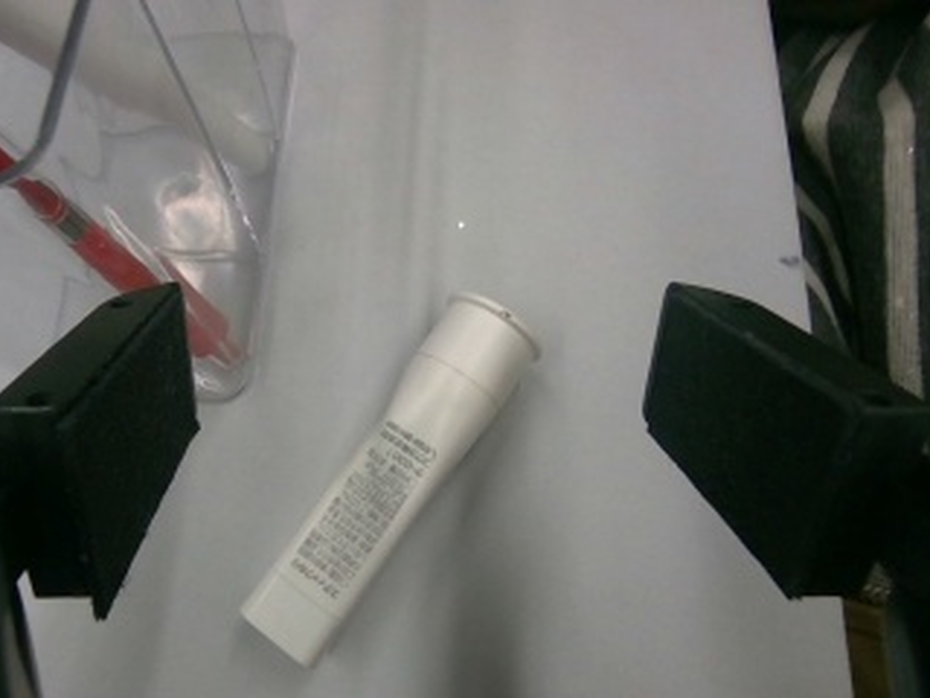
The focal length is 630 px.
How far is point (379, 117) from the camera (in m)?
0.20
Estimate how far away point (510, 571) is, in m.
0.15
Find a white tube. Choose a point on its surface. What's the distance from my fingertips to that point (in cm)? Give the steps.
Where the fingertips would meet: pixel (430, 360), depth ≈ 11.2 cm
White tube: pixel (480, 350), depth ≈ 14.5 cm
Forward = object depth - fingertip depth = 14.5 - 11.2 = 3.3 cm
Right of the fingertips ≈ 1.4 cm
Down from the fingertips ≈ -0.2 cm
Distance = √(forward² + right² + down²) = √(3.3² + 1.4² + (-0.2)²) = 3.6 cm
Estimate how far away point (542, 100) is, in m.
0.19
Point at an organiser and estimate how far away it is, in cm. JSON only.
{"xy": [129, 91], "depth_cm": 9.7}
